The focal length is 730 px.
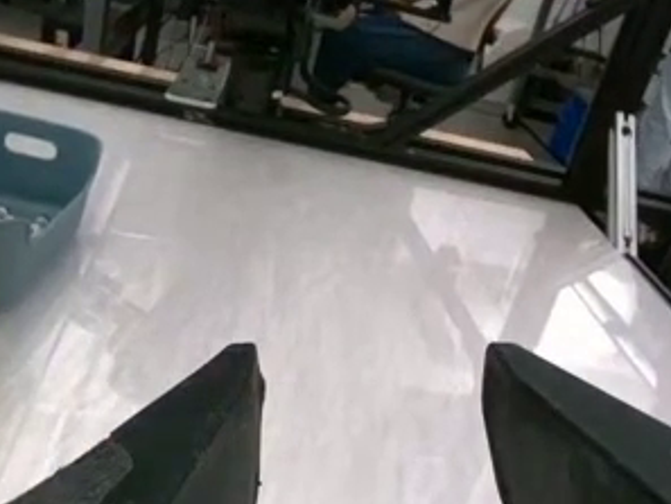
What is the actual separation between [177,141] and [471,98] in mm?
311

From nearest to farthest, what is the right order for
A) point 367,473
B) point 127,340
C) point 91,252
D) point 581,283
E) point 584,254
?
point 367,473 → point 127,340 → point 91,252 → point 581,283 → point 584,254

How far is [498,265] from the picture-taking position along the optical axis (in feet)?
2.02

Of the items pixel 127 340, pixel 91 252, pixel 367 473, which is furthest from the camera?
pixel 91 252

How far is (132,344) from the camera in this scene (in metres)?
0.39

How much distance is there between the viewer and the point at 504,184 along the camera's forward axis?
814 mm

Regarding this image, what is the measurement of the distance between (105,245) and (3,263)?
124 millimetres

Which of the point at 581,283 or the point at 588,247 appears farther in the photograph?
the point at 588,247

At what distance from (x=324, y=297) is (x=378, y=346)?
5.9 cm

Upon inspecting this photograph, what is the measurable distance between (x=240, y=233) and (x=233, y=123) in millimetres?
232

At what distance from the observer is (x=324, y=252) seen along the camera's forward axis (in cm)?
55.3

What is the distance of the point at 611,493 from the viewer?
0.07m

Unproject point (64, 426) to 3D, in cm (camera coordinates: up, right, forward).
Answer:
(-7.8, -12.2, 32.2)

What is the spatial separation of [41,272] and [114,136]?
0.27m

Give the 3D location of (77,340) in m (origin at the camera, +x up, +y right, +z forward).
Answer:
(-0.046, -0.136, 0.380)

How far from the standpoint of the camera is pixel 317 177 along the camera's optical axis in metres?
0.70

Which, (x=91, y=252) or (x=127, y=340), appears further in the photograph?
(x=91, y=252)

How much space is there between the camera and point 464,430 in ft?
1.30

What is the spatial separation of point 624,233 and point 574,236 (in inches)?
2.00

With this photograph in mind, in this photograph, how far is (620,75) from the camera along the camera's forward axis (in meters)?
0.75

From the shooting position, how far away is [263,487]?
32.2cm

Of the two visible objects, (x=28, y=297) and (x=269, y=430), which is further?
(x=28, y=297)

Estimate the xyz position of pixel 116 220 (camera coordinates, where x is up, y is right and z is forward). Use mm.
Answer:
(22, -155, 510)
